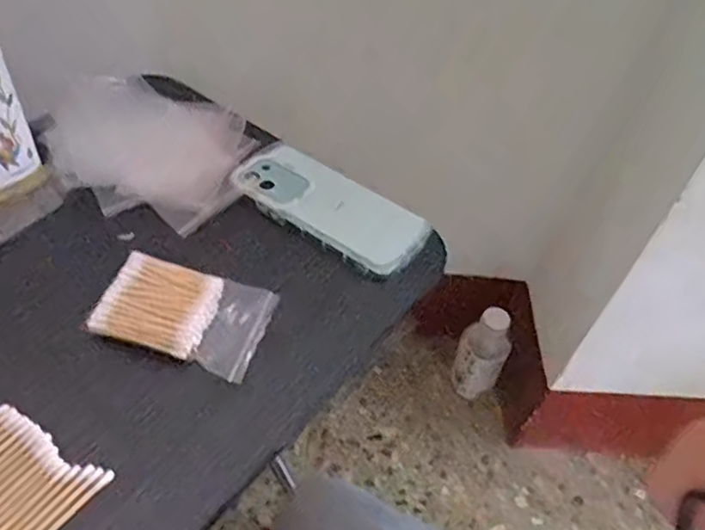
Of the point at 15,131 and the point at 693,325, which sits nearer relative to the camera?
the point at 15,131

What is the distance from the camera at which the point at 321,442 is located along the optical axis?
3.020 feet

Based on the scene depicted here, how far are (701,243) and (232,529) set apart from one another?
0.667 metres

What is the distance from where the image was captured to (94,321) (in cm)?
42.2

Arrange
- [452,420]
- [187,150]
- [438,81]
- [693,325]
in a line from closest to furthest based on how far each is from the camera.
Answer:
[187,150] < [438,81] < [693,325] < [452,420]

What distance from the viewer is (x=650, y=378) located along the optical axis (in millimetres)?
784

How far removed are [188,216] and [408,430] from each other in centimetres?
57.0

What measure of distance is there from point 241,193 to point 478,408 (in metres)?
0.608

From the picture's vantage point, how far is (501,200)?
0.720 meters

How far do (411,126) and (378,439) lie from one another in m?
0.469

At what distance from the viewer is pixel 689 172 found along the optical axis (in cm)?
55.1

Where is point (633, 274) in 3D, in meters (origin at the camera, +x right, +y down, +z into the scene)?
(0.306, 0.010, 0.684)

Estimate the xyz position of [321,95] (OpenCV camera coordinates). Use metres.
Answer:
(-0.036, -0.191, 0.709)

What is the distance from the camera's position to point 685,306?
2.257ft

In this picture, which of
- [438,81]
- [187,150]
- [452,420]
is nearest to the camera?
[187,150]

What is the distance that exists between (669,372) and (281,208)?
547mm

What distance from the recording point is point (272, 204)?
51.2 cm

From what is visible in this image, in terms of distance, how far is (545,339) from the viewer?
33.14 inches

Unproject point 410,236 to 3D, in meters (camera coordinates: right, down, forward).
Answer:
(0.047, -0.023, 0.502)

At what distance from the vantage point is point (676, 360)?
753mm

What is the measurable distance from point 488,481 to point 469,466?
0.033 meters

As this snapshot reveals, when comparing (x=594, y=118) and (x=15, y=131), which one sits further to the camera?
(x=594, y=118)
